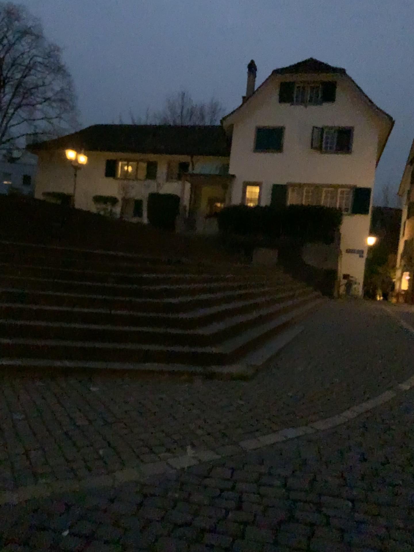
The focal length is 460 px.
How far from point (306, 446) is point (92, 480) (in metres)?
1.59

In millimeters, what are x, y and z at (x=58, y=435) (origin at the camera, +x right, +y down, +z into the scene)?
(-1043, 1168, 3246)

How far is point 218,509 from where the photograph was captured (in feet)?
8.19

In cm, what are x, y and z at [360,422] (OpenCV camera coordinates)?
(137, 135, 409)

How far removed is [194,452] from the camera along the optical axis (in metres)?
3.18

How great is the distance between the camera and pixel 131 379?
15.2ft

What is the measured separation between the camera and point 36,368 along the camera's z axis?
180 inches

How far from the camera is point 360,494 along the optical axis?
2766 mm

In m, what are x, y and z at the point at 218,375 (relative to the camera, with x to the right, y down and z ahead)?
(0.13, 1.14, 4.99)

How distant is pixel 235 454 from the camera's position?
10.5 feet

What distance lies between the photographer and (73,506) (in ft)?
7.93

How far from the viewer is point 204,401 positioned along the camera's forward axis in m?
4.22

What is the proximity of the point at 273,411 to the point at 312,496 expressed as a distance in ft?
4.72

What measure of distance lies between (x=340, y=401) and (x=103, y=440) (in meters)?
2.48

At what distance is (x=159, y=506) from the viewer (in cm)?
248
